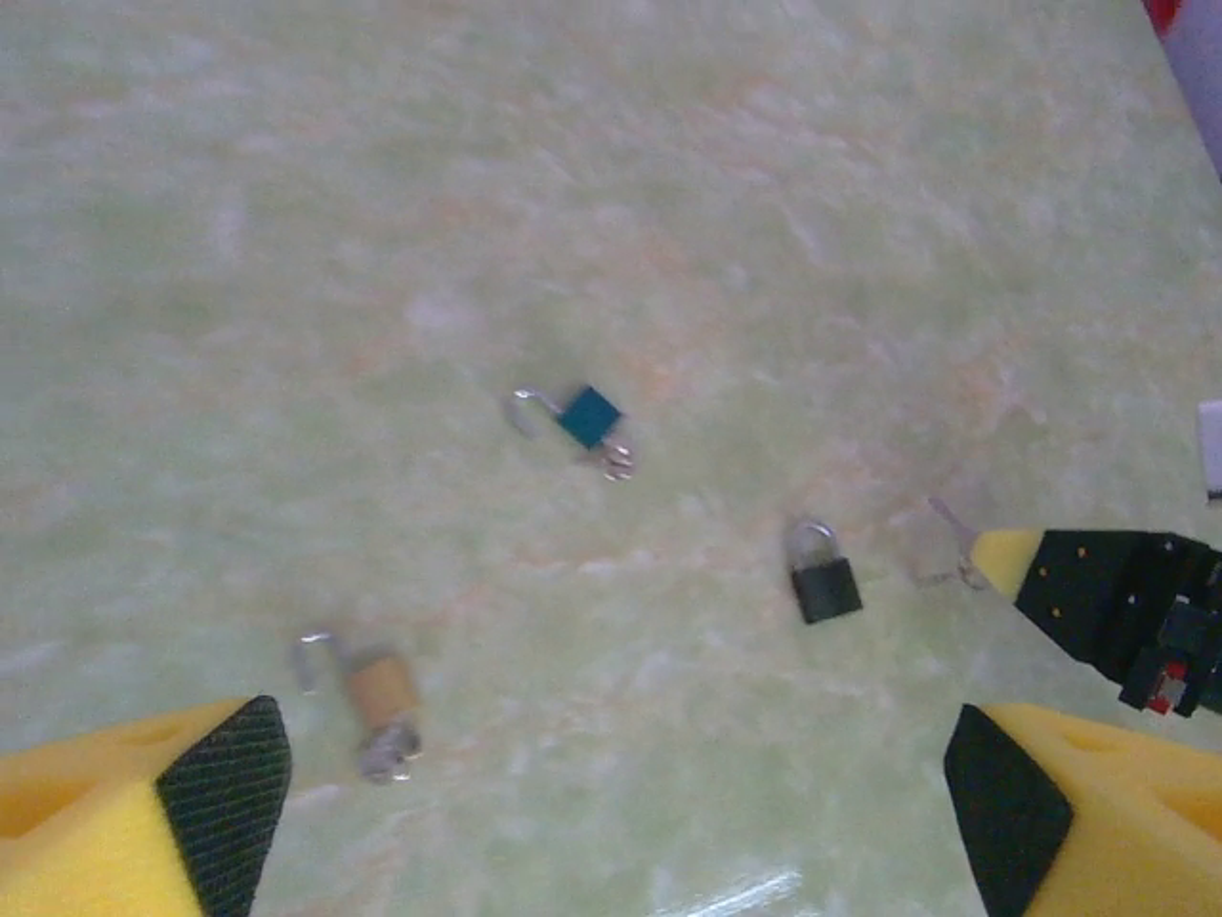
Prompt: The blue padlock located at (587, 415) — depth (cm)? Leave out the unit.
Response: 37.0

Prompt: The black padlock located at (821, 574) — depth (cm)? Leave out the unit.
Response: 38.3

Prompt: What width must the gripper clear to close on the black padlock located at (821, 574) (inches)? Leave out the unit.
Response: 1.2

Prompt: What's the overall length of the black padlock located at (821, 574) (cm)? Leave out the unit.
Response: 5.1

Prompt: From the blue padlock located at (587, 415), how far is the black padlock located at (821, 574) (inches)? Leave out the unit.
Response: 5.7

